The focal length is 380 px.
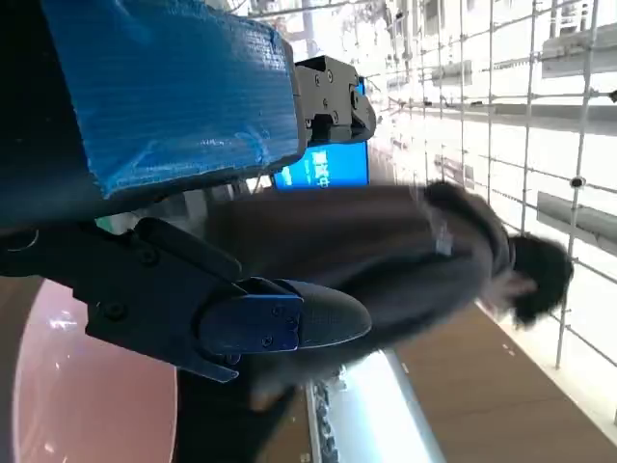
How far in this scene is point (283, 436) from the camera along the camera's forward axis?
223.7 cm
